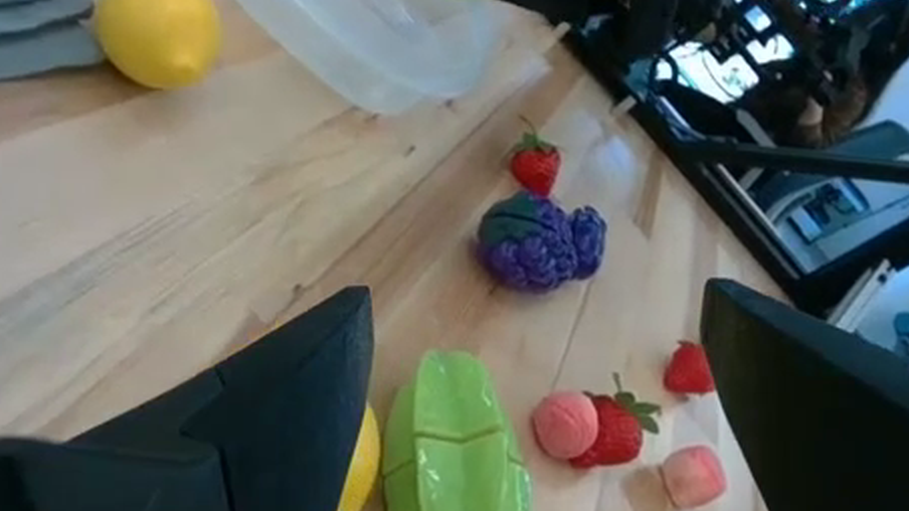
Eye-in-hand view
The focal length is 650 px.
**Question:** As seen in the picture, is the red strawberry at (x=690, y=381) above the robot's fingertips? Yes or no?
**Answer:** No.

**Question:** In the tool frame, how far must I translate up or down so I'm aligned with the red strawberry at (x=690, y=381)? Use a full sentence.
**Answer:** For the arm to point straight at the red strawberry at (x=690, y=381), its up/down shift in gripper coordinates is 0.201 metres down.

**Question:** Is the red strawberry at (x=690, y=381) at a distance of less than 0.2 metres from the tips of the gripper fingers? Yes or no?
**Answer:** no

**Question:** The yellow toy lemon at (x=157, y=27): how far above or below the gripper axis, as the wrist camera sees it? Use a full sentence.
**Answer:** In the eye-in-hand camera, the up/down gap between the gripper's aim and the yellow toy lemon at (x=157, y=27) is 0.034 metres up.

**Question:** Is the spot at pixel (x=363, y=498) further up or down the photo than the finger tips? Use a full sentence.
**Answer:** The spot at pixel (x=363, y=498) is further down in the photo.

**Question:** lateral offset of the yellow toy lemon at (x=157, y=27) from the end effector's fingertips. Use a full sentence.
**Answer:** Centering the tool tip on the yellow toy lemon at (x=157, y=27) calls for a sideways translation of 0.124 metres left.

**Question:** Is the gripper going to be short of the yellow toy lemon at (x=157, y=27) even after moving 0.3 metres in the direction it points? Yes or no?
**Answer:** no

